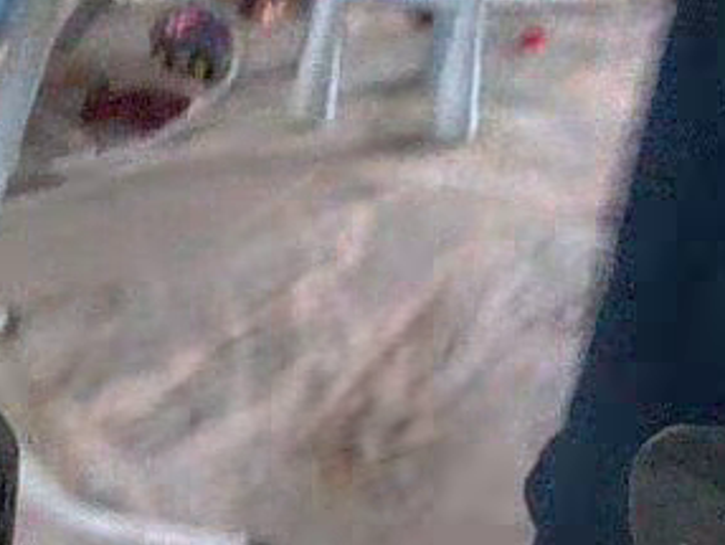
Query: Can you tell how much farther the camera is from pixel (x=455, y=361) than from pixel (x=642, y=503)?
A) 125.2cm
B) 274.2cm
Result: A) 125.2cm
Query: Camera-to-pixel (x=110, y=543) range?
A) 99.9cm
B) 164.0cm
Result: A) 99.9cm
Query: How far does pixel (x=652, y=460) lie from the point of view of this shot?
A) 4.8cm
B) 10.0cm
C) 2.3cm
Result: B) 10.0cm
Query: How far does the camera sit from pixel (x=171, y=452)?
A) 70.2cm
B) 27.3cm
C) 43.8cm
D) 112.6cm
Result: D) 112.6cm
